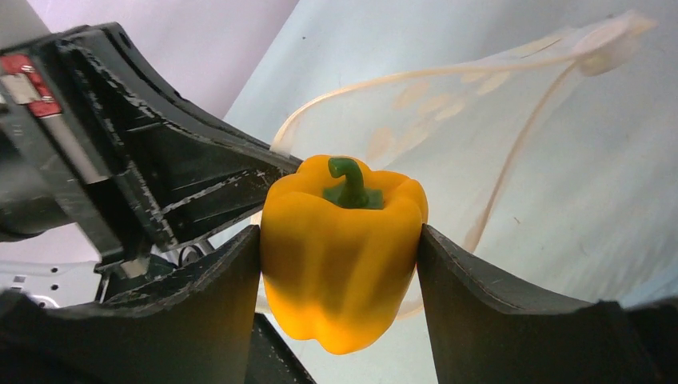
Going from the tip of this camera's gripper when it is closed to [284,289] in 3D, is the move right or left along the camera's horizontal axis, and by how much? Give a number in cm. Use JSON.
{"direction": "left", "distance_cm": 2.2}

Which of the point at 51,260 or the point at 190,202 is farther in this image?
the point at 51,260

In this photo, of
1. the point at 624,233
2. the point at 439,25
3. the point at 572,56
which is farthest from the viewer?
the point at 439,25

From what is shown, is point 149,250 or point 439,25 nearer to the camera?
point 149,250

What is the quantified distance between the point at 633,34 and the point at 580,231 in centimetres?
18.5

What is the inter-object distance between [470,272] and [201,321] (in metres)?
0.069

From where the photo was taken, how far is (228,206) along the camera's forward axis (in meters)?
0.184

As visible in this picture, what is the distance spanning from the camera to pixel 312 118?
1.625ft

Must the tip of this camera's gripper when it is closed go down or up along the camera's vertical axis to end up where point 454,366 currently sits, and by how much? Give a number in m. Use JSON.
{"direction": "down", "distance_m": 0.033}

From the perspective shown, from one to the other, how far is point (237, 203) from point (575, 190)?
0.267 metres

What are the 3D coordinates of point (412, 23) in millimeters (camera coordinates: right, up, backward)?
(95, 228, -459)

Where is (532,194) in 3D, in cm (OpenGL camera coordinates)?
(16.6, -0.1, -29.9)

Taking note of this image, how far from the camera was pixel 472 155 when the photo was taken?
1.128ft

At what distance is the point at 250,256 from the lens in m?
0.121

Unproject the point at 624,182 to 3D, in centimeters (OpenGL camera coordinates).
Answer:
(22.0, 0.9, -26.4)

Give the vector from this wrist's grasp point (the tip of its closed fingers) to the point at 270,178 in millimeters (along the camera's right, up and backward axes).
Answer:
(-38, 25, -35)

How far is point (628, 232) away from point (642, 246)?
1.3 centimetres

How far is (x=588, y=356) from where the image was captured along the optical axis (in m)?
0.050

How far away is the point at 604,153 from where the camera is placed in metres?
0.278

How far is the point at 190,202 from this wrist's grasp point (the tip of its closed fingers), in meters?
0.081

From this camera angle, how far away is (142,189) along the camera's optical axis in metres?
0.153

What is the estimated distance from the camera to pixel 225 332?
95 mm

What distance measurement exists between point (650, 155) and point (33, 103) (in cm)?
37.2

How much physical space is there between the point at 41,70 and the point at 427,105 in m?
0.351

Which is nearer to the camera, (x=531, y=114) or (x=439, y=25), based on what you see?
(x=531, y=114)

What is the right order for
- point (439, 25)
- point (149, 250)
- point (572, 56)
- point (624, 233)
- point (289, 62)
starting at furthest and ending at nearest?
point (289, 62) → point (439, 25) → point (572, 56) → point (624, 233) → point (149, 250)

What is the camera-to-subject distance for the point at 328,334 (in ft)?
0.451
